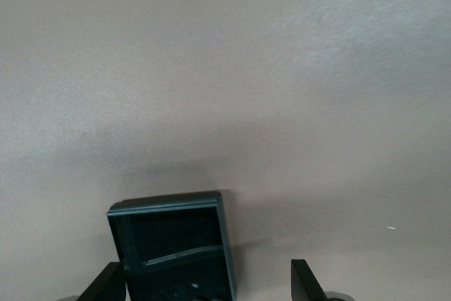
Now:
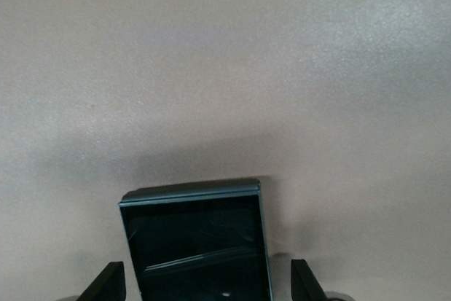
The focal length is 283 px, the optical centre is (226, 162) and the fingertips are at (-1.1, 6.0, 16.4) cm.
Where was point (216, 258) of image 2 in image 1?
[187, 258]
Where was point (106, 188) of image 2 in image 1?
[97, 199]
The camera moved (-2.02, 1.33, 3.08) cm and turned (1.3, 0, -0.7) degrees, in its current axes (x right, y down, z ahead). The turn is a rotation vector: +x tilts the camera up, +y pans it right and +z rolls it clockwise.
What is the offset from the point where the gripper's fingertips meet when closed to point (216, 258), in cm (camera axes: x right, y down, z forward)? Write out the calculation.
Match in image 1: (187, 258)
Lens distortion: small
Corrected for the turn = (187, 258) rotated by (-1.3, 0, 0.7) degrees = (185, 265)
Disparity in x = 185 − 216 = -31 px
Pixels from centre = 185 − 226 = -41 px
Depth = (focal length × move right − pixels from centre × move ahead) / disparity = (283 × (-2.02) − (-41) × 3.08) / (-31) = (-571.66 − (-126.28)) / (-31) = -445.38 / (-31) = 14.4 cm
Right of the camera = (x − centre x) × depth / focal length = (216 − 226) × 14.4 / 283 = -0.5 cm
Down from the camera = (y − centre y) × depth / focal length = (258 − 162) × 14.4 / 283 = 4.9 cm
From the fingertips = (right, down, depth) − fingertips = (-0.5, 4.9, 14.4) − (-1.1, 6.0, 16.4) = (0.6, -1.1, -2.0) cm
Between the fingers? maybe
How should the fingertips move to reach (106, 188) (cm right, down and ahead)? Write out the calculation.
Match in image 1: (97, 199)
Lens distortion: small
Corrected for the turn = (97, 199) rotated by (-1.3, 0, 0.7) degrees = (96, 204)
Disparity in y = 204 − 188 = 16 px
Pixels from centre = 204 − 162 = 42 px
Depth = (focal length × move down − pixels from centre × move ahead) / disparity = (283 × 1.33 − 42 × 3.08) / 16 = (376.39 − 129.36) / 16 = 247.03 / 16 = 15.4 cm
Right of the camera = (x − centre x) × depth / focal length = (106 − 226) × 15.4 / 283 = -6.5 cm
Down from the camera = (y − centre y) × depth / focal length = (188 − 162) × 15.4 / 283 = 1.4 cm
From the fingertips = (right, down, depth) − fingertips = (-6.5, 1.4, 15.4) − (-1.1, 6.0, 16.4) = (-5.4, -4.6, -1.0) cm
Between the fingers? no
